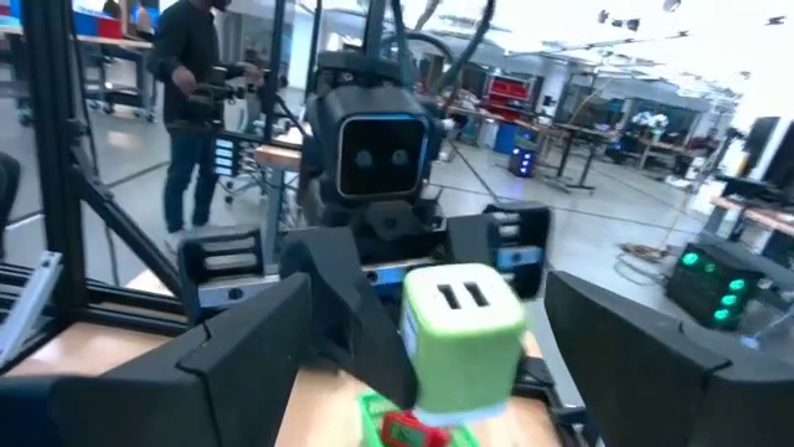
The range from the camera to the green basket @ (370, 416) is 495 mm.
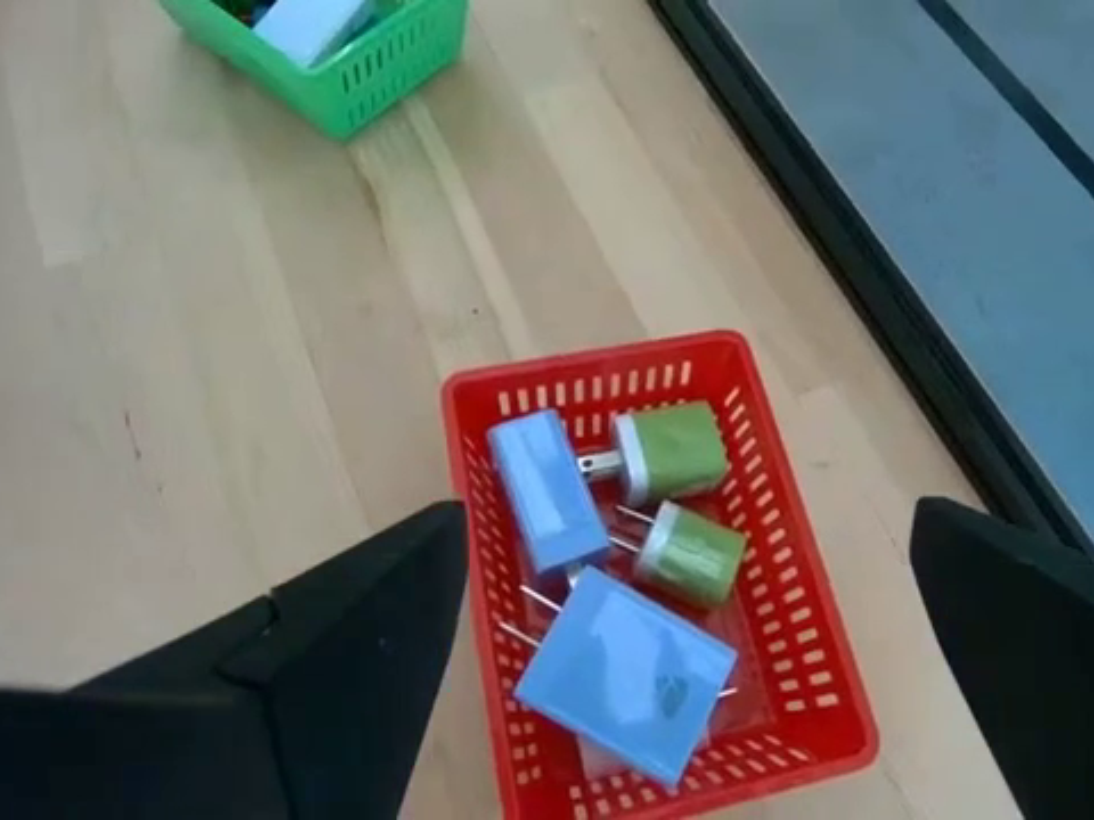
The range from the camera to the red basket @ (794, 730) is 259 mm.
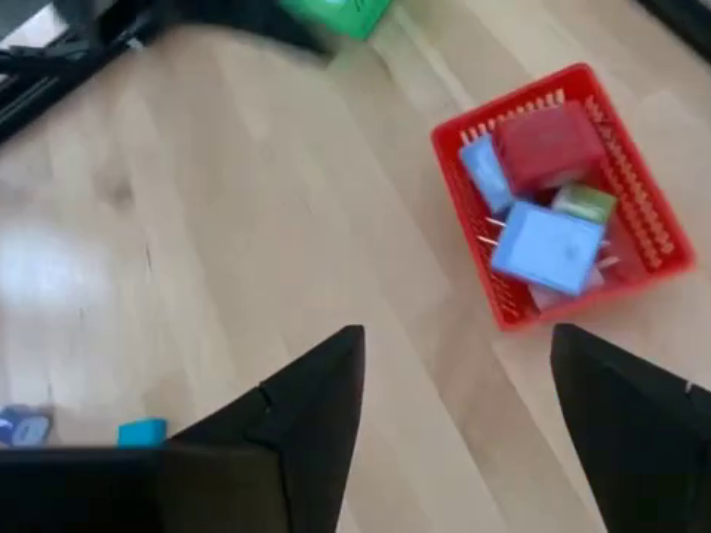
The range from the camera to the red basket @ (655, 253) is 297 mm.
